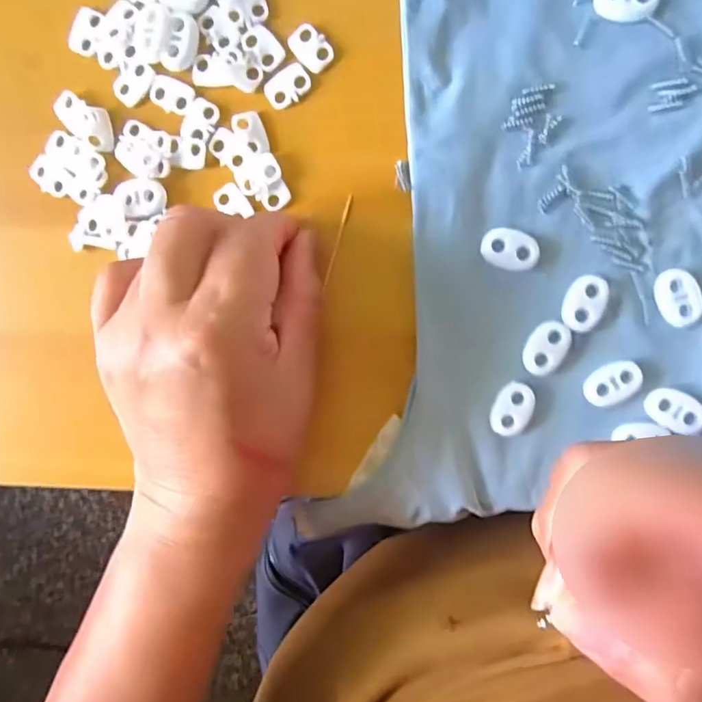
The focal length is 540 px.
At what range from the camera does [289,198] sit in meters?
0.228

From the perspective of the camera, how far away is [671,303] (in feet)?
0.697

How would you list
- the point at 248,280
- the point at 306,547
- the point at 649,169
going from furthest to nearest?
the point at 306,547
the point at 649,169
the point at 248,280

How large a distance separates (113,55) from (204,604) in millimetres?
226

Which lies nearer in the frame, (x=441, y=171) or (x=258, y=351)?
(x=258, y=351)

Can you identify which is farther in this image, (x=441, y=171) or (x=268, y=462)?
(x=441, y=171)

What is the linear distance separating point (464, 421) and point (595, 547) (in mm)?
91

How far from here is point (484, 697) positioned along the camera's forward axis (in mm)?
211

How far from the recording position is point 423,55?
0.711 feet

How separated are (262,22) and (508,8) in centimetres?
9.7

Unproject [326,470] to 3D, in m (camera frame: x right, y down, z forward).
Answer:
(-0.011, 0.052, 0.232)

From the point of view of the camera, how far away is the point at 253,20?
22.4cm

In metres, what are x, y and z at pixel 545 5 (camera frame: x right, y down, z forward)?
(0.074, -0.132, 0.214)

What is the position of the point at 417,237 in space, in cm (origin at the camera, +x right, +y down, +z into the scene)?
(2.7, -4.5, 22.1)

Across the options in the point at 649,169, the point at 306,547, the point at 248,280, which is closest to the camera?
the point at 248,280

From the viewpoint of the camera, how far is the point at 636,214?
0.213 metres

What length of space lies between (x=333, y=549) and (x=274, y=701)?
86 millimetres

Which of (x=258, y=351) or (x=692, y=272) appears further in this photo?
(x=692, y=272)

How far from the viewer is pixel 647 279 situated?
0.215 metres

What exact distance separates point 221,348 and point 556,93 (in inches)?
6.34

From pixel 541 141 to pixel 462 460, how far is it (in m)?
0.130

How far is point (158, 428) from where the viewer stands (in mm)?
186

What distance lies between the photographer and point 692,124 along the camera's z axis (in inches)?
8.22
